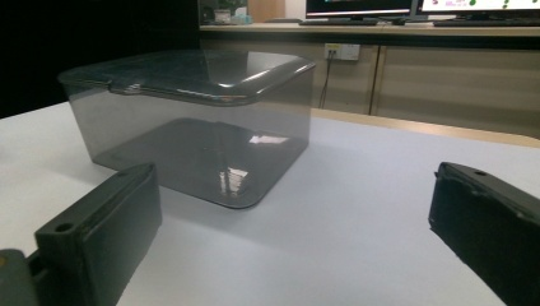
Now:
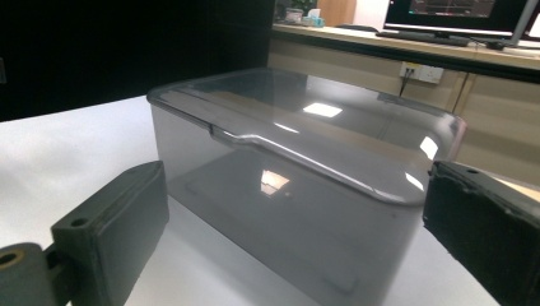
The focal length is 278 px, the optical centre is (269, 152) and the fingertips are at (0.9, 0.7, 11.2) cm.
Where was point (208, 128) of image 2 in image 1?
[107, 88]
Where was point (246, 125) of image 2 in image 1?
[136, 79]
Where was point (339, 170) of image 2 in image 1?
[192, 90]
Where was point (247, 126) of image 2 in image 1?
[136, 79]
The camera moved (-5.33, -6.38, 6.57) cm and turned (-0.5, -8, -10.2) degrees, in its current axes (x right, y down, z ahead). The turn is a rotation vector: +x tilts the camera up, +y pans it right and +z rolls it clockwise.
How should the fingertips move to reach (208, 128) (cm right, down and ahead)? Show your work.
Same point in image 1: (107, 88)
Lens distortion: small
Corrected for the turn = (107, 88) rotated by (0.5, 8, 10.2) degrees = (168, 67)
Disparity in y = 67 - 128 = -61 px
Pixels from centre = 67 - 152 = -85 px
Depth = (focal length * move down - pixels from centre * move ahead) / disparity = (278 * (-6.38) - (-85) * 6.57) / (-61) = (-1773.64 - (-558.45)) / (-61) = -1215.19 / (-61) = 19.9 cm
Right of the camera = (x - centre x) * depth / focal length = (208 - 269) * 19.9 / 278 = -4.4 cm
Down from the camera = (y - centre y) * depth / focal length = (128 - 152) * 19.9 / 278 = -1.7 cm
From the fingertips = (right, down, depth) - fingertips = (-4.4, -1.7, 19.9) - (0.9, 0.7, 11.2) = (-5.3, -2.4, 8.7) cm
Between the fingers? no
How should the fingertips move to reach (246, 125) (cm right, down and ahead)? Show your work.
Same point in image 1: (136, 79)
Lens distortion: small
Corrected for the turn = (136, 79) rotated by (0.5, 8, 10.2) degrees = (195, 62)
Disparity in y = 62 - 125 = -63 px
Pixels from centre = 62 - 152 = -90 px
Depth = (focal length * move down - pixels from centre * move ahead) / disparity = (278 * (-6.38) - (-90) * 6.57) / (-63) = (-1773.64 - (-591.3)) / (-63) = -1182.34 / (-63) = 18.8 cm
Right of the camera = (x - centre x) * depth / focal length = (246 - 269) * 18.8 / 278 = -1.6 cm
Down from the camera = (y - centre y) * depth / focal length = (125 - 152) * 18.8 / 278 = -1.8 cm
From the fingertips = (right, down, depth) - fingertips = (-1.6, -1.8, 18.8) - (0.9, 0.7, 11.2) = (-2.5, -2.5, 7.6) cm
Between the fingers? no
